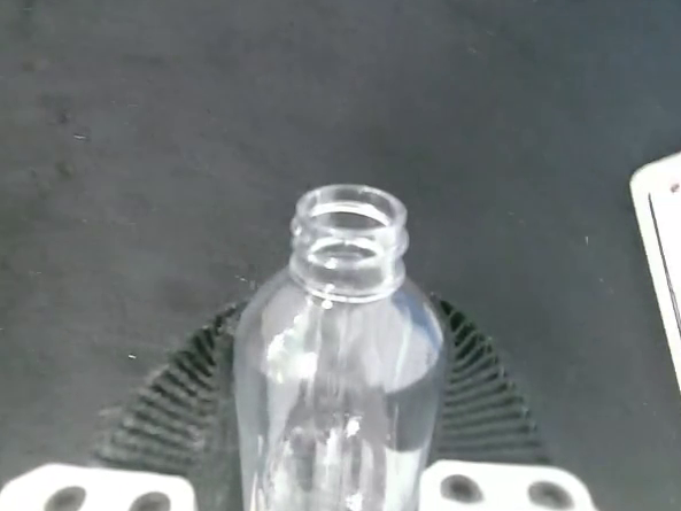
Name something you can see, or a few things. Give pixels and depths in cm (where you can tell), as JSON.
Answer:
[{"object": "clear bottle", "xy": [337, 403]}, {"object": "black counter", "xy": [102, 118], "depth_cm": 17.8}]

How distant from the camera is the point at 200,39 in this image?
7.01 inches

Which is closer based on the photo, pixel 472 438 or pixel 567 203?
pixel 472 438

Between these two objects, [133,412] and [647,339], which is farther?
[647,339]

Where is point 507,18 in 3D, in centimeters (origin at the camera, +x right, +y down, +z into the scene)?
(6.0, -8.5, 19.0)

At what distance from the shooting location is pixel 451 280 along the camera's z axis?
20.1 centimetres

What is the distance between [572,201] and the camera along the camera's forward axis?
0.20 metres

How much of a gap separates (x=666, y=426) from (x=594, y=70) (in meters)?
0.14

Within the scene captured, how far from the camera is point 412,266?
199 millimetres

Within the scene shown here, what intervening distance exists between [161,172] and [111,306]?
52mm

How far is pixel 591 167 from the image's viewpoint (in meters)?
0.20

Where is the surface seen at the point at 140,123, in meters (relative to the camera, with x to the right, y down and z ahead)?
(-0.070, -0.046, 0.180)

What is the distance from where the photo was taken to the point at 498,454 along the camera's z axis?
8.8 cm

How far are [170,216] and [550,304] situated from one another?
0.485ft

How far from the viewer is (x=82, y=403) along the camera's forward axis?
0.631ft

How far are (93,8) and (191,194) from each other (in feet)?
0.23

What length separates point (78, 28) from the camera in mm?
172
